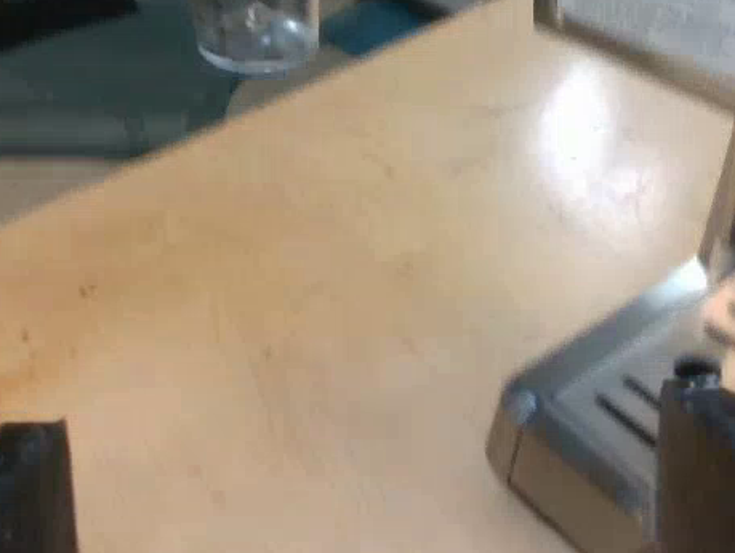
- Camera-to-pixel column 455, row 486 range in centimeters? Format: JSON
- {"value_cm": 44.8}
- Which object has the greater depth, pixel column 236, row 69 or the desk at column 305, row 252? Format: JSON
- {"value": "desk at column 305, row 252"}
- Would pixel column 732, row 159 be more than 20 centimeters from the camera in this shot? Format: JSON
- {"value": true}
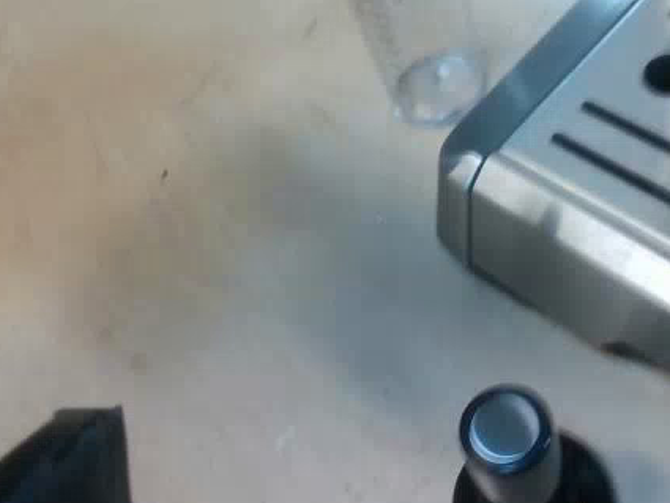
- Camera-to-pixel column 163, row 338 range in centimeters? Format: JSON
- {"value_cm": 38.2}
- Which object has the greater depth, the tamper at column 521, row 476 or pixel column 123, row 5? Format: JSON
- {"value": "pixel column 123, row 5"}
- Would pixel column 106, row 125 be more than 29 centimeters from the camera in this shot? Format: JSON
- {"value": true}
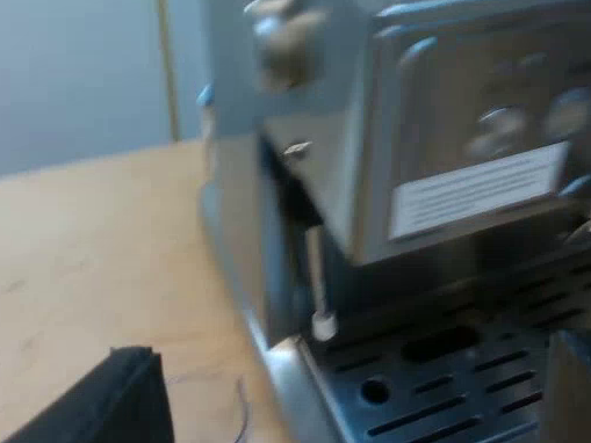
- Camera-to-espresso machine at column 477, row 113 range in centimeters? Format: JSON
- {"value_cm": 23.1}
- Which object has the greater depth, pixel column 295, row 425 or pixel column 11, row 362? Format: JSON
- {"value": "pixel column 11, row 362"}
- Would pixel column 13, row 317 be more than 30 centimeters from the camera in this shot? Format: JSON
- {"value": true}
